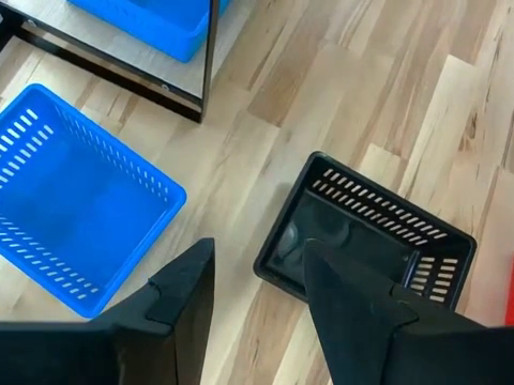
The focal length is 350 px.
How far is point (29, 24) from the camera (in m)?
0.309
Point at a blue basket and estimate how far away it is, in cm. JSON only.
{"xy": [56, 194], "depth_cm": 30.7}
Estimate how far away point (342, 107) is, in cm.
36.3
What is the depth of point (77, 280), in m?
0.279
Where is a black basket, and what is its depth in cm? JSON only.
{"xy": [342, 210], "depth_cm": 33.4}
